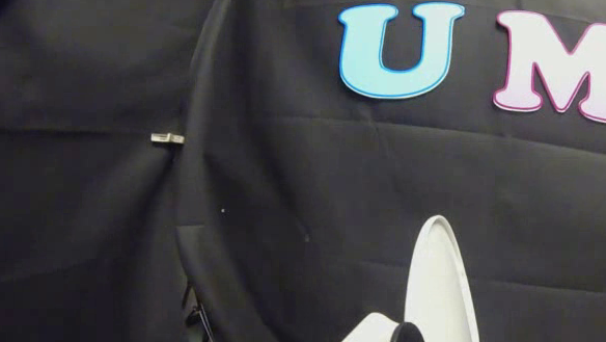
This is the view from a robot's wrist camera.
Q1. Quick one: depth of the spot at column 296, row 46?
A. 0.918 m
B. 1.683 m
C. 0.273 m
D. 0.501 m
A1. A

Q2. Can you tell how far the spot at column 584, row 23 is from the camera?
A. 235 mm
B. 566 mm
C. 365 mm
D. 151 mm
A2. B

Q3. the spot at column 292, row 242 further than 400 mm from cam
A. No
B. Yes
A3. B

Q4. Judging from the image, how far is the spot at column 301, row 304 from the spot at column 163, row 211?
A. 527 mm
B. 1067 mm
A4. A

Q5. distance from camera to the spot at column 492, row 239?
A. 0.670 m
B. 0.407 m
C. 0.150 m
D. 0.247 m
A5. A

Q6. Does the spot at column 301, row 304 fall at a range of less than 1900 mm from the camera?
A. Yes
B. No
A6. A

